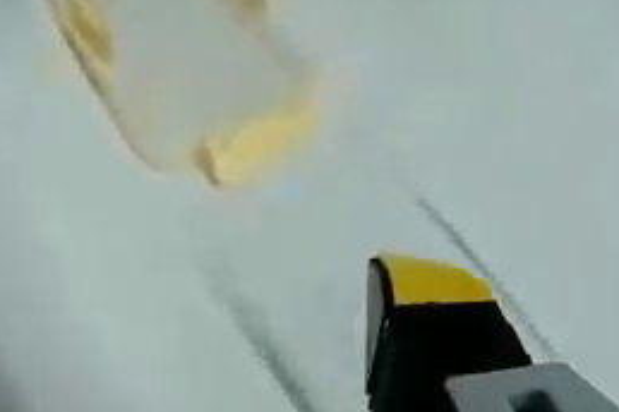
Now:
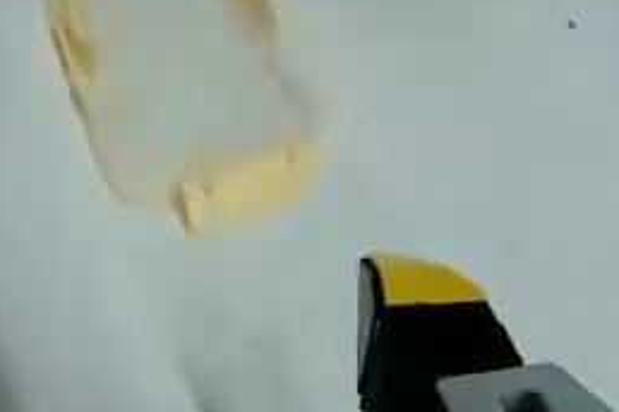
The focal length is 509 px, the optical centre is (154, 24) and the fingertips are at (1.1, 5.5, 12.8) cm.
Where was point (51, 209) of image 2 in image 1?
[85, 181]
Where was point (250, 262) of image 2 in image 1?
[274, 206]
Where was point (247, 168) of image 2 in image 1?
[256, 127]
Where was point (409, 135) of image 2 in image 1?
[397, 89]
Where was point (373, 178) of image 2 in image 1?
[371, 127]
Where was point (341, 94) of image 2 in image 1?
[333, 57]
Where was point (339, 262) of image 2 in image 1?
[355, 207]
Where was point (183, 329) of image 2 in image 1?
[221, 270]
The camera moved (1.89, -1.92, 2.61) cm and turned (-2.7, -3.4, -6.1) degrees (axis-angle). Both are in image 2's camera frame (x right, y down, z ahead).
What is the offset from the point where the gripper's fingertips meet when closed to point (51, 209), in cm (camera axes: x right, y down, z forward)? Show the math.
Same point in image 1: (85, 181)
Lens distortion: too large to triangulate
Depth by eye ≈ 19.6 cm
Right of the camera ≈ -4.2 cm
Down from the camera ≈ 7.6 cm
Offset = (right, down, depth) − fingertips = (-4.2, 7.6, 19.6) − (1.1, 5.5, 12.8) = (-5.3, 2.1, 6.8) cm
Between the fingers? no
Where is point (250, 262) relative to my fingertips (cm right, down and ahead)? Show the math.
Same point in image 1: (274, 206)
Lens distortion: too large to triangulate
Depth by eye ≈ 18.7 cm
Right of the camera ≈ 3.9 cm
Down from the camera ≈ 9.6 cm
Offset = (right, down, depth) − fingertips = (3.9, 9.6, 18.7) − (1.1, 5.5, 12.8) = (2.8, 4.1, 5.9) cm
Between the fingers? no
